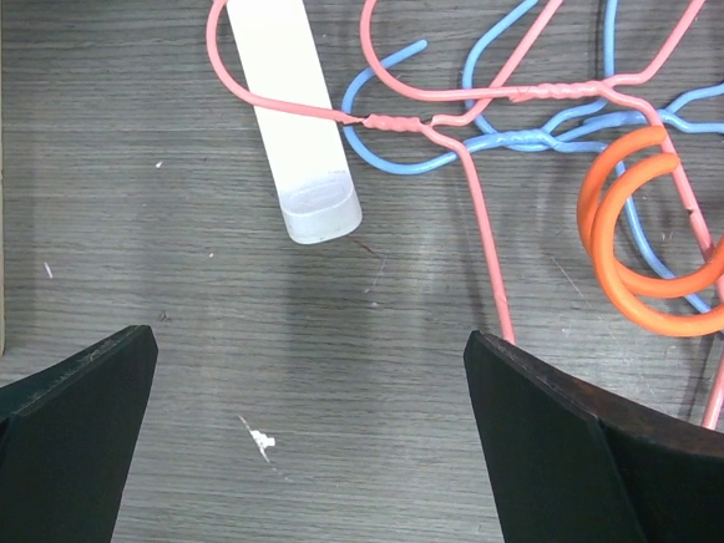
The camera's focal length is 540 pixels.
Comparing how far pixel (295, 212) and pixel (619, 250) are from the camera, the farther is pixel (619, 250).
In this image, the depth of pixel (624, 86) is roughly 0.222 m.
From where the picture was taken, pixel (495, 19) is about 0.221 m away.
As far as I can tell, pixel (237, 126) is 0.225 m from the camera.
The distance from pixel (237, 126) to pixel (619, 250) is 0.164 m.
